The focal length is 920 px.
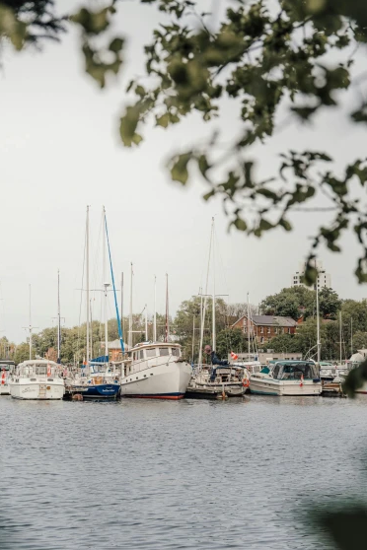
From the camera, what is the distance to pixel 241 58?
3403 mm

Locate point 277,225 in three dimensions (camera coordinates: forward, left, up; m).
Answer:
(4.17, -0.43, 0.23)

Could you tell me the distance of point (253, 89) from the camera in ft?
7.76

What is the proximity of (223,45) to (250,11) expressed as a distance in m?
0.61

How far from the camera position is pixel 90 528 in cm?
2046

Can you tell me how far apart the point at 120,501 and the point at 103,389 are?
5228cm

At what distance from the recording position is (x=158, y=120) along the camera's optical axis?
388 cm

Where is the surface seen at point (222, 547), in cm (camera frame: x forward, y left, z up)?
(1822, -78, -547)

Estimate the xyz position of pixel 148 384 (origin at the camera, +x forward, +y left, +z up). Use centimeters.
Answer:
(7857, 301, -947)

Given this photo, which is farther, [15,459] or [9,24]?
[15,459]

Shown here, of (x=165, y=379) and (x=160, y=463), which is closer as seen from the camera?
(x=160, y=463)

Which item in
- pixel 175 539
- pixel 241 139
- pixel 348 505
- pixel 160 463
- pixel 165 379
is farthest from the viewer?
pixel 165 379

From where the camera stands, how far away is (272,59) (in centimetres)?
274

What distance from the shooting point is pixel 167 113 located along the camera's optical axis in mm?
3858

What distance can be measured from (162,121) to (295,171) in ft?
2.06

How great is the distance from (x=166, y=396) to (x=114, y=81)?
251 ft

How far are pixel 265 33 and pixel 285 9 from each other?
0.28 m

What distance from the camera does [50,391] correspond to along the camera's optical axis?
78536 mm

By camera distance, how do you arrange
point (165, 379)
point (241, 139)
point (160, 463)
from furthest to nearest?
point (165, 379) > point (160, 463) > point (241, 139)

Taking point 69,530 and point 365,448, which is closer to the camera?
point 365,448

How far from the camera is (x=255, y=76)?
2562mm

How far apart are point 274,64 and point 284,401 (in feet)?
254

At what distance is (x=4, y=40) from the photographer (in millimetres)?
3411
